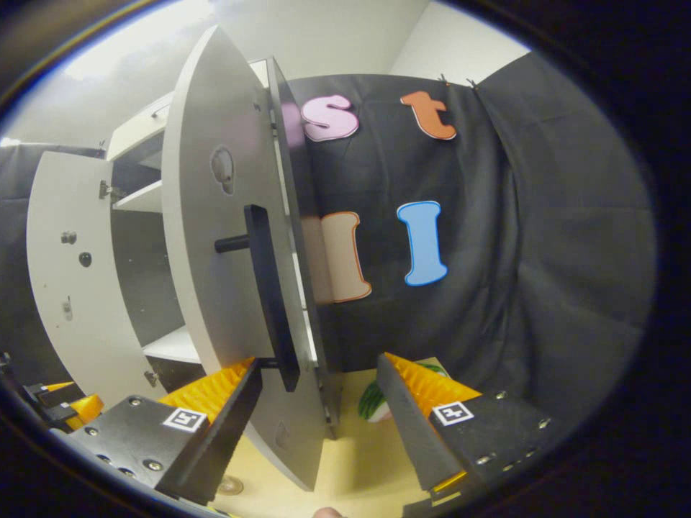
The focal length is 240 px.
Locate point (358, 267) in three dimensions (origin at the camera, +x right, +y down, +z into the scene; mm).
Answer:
(41, 28, 700)

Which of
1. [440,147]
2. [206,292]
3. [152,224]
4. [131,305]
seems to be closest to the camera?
[206,292]

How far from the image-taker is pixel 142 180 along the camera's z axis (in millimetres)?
458

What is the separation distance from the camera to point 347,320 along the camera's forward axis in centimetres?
72.4

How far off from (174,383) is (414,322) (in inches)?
32.57

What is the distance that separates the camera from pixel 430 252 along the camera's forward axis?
71.0 cm

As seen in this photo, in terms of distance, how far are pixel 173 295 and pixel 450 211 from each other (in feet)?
3.176

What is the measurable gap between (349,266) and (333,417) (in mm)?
486

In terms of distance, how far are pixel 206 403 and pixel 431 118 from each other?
0.962 metres

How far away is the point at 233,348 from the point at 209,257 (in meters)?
0.071

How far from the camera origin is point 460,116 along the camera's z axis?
2.111ft

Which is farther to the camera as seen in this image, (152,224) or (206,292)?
(152,224)

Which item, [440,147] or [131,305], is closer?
[131,305]

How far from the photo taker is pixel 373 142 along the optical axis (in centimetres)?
66.4

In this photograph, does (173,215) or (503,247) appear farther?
(503,247)

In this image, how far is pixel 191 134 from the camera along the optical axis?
0.104 meters

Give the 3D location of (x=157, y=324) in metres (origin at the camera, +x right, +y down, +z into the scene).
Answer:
(-0.543, 0.221, 0.481)

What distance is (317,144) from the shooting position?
2.172 ft

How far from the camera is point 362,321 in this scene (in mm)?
727

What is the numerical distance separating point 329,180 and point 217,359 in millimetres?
667

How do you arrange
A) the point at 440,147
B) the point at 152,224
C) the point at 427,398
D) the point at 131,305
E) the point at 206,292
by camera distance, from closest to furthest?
the point at 427,398
the point at 206,292
the point at 131,305
the point at 152,224
the point at 440,147

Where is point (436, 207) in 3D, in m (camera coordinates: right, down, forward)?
(0.301, -0.189, 0.693)

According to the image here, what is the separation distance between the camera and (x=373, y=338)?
0.736 meters
